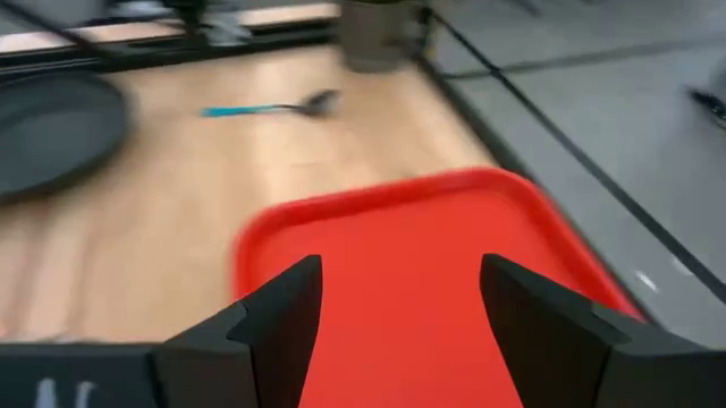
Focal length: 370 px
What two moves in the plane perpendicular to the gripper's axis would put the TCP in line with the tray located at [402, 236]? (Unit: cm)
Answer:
right by 3.0 cm; down by 11.4 cm
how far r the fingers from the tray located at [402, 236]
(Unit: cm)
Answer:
28.5 cm
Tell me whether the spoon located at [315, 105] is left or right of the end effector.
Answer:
left
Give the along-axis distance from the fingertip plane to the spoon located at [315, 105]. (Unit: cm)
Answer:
43.9 cm
